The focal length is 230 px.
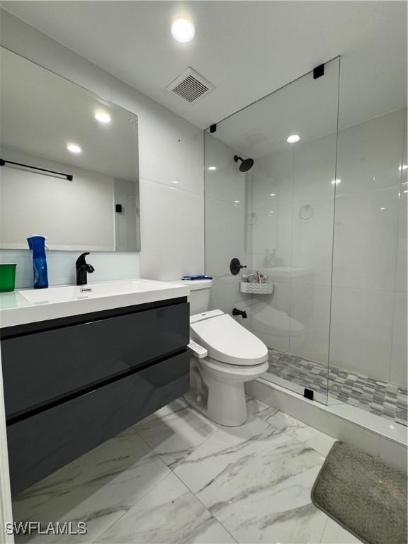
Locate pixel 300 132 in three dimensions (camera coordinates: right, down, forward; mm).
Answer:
(752, -1087, 1763)

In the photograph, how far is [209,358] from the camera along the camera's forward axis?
128 centimetres

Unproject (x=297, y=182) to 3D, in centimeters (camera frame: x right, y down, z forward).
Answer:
(80, -76, 193)

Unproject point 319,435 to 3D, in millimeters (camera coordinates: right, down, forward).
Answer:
(641, 913, 1263)

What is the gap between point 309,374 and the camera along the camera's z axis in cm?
166

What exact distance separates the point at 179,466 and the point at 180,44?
2072mm

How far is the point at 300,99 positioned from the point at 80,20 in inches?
50.6

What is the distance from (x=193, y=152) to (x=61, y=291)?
1.41 meters

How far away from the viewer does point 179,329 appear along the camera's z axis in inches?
41.7

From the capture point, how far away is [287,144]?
6.10 ft

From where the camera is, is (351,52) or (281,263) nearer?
(351,52)

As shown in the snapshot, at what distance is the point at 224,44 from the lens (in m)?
1.14

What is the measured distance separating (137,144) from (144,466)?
1.77 meters

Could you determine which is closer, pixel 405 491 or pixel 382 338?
pixel 405 491

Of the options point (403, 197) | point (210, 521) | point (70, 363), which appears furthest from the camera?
point (403, 197)

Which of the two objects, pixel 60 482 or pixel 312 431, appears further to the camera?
pixel 312 431

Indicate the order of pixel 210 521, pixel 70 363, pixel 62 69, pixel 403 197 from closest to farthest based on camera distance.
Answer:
pixel 70 363 < pixel 210 521 < pixel 62 69 < pixel 403 197

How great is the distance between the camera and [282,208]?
2002 mm

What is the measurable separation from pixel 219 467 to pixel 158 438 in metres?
0.37

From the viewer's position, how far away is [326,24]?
3.43ft

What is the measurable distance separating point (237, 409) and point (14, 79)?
199cm

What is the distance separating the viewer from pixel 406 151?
1.57 m

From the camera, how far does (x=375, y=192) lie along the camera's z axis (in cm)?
169
